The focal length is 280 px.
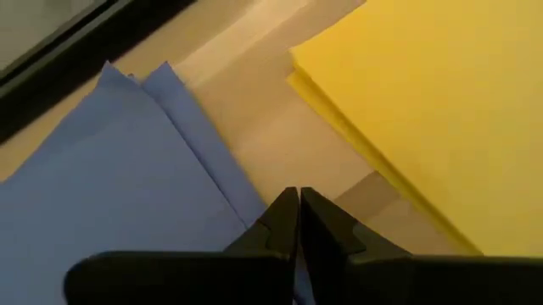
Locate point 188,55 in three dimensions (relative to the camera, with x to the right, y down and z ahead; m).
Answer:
(-0.050, -0.059, 0.161)

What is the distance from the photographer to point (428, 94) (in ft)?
0.397

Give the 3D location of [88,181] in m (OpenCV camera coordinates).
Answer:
(-0.090, 0.013, 0.133)

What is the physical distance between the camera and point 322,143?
128 mm

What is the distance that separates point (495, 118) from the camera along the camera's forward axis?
0.112 meters

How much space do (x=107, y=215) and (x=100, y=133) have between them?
41mm

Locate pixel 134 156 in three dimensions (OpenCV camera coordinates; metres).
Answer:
(-0.067, 0.001, 0.132)

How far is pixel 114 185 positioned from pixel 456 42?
174 mm

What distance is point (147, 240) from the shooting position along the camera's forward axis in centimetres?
12.4

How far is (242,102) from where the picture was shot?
0.144 meters

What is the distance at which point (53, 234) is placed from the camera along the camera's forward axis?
0.130 metres

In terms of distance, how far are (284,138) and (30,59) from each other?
15.1 cm

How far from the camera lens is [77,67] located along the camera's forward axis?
16.0cm

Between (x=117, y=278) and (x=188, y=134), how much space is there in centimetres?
10.1

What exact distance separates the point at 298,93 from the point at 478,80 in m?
0.079

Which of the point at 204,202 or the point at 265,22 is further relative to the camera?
the point at 265,22

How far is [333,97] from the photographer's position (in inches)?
4.98

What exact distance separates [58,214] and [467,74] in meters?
0.201

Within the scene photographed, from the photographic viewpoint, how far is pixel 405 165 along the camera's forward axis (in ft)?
0.378
